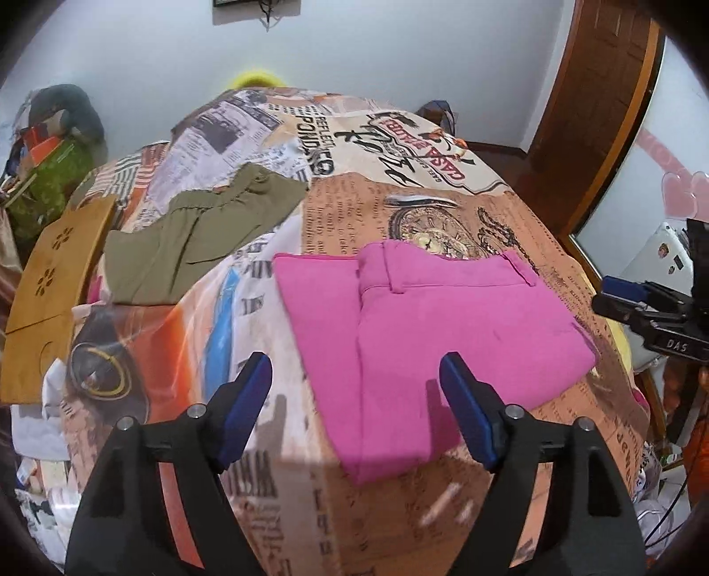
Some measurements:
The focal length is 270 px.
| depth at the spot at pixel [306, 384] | 164 mm |
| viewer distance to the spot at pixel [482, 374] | 154 mm |
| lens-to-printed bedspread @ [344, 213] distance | 289 mm |
